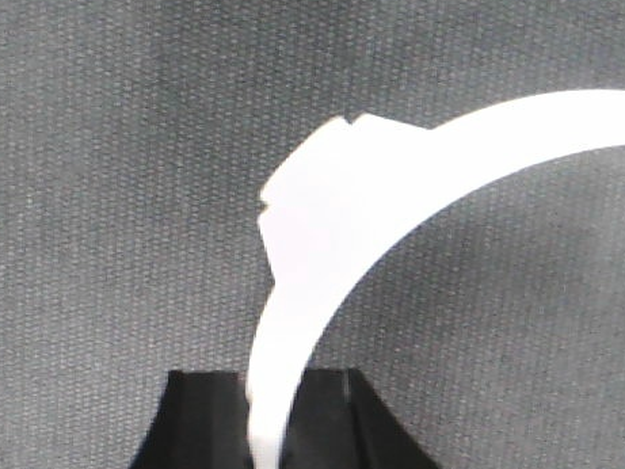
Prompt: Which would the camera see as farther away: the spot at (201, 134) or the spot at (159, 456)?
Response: the spot at (201, 134)

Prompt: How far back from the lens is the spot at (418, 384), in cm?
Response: approximately 18cm

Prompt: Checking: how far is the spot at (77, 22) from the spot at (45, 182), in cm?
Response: approximately 4cm

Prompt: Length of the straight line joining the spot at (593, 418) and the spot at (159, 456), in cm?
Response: approximately 14cm

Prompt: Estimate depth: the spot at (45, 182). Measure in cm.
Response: approximately 17cm

